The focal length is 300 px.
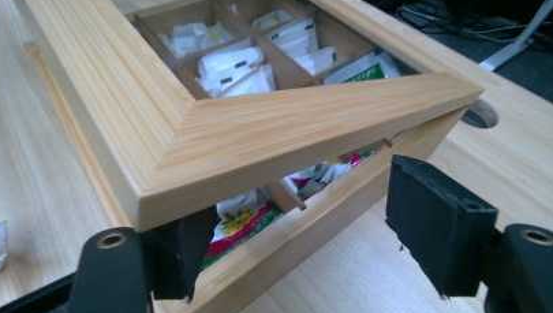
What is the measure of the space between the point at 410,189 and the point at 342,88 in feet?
0.213

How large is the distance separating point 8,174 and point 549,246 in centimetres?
31.7

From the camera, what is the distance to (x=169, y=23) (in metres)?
0.258

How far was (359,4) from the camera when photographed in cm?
43.0

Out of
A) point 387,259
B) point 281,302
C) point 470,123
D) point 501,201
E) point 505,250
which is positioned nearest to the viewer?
point 505,250

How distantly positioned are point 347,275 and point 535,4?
2126 millimetres

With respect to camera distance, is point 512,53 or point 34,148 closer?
point 34,148

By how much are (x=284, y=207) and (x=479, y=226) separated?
0.355ft

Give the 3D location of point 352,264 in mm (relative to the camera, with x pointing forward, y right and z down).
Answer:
(209, 54, 76)

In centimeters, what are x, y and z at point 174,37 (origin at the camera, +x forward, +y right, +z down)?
(26.1, -9.0, -10.5)

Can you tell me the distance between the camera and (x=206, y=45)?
253 mm

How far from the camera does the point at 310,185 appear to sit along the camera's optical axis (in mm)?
162

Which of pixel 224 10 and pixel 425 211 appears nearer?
pixel 425 211

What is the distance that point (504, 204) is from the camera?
246 mm

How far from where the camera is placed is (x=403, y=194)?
86mm

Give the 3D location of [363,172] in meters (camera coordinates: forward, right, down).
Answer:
(0.164, 0.048, 0.009)

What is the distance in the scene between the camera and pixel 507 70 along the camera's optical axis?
1.472 m

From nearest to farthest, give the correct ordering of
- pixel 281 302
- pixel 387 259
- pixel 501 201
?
pixel 281 302
pixel 387 259
pixel 501 201

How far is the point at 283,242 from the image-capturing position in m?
0.139

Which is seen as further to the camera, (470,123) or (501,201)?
(470,123)

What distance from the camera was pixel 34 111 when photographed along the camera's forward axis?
272 mm

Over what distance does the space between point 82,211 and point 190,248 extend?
0.627ft

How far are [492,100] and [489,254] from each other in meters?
0.333
